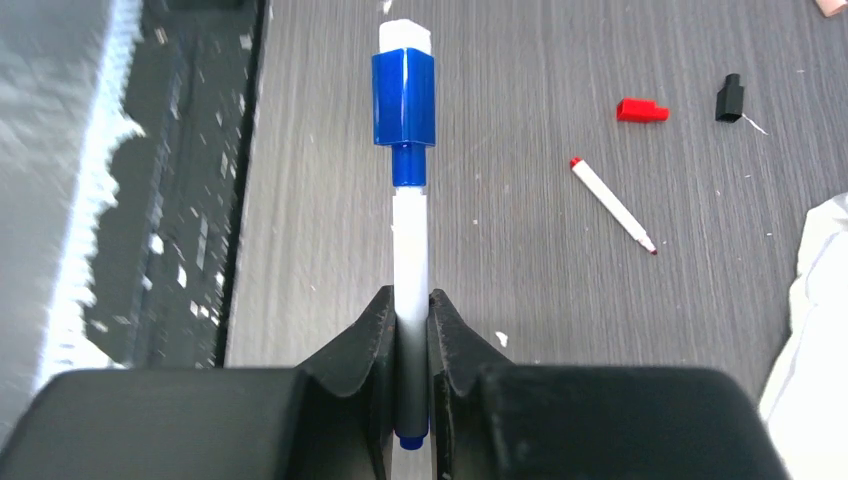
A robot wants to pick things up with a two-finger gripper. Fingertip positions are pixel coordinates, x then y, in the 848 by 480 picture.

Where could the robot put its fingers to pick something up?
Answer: [[701, 96], [751, 103]]

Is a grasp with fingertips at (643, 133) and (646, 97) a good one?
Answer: Yes

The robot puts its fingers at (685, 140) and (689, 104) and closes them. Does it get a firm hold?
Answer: No

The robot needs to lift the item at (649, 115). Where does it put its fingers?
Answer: [[638, 135], [641, 94]]

